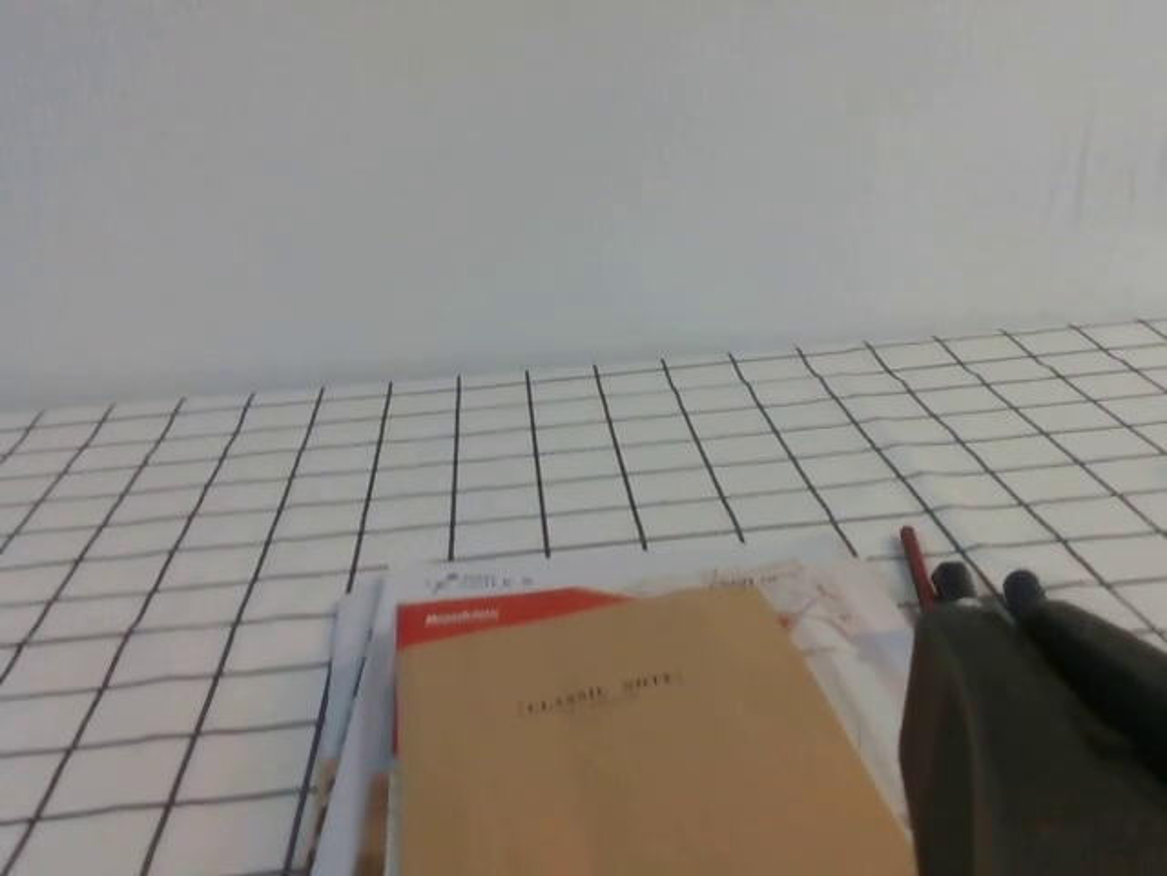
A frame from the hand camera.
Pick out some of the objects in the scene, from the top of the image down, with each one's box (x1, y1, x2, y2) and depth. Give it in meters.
1. red pen: [899, 526, 935, 611], 0.514 m
2. brown notebook: [398, 588, 914, 876], 0.354 m

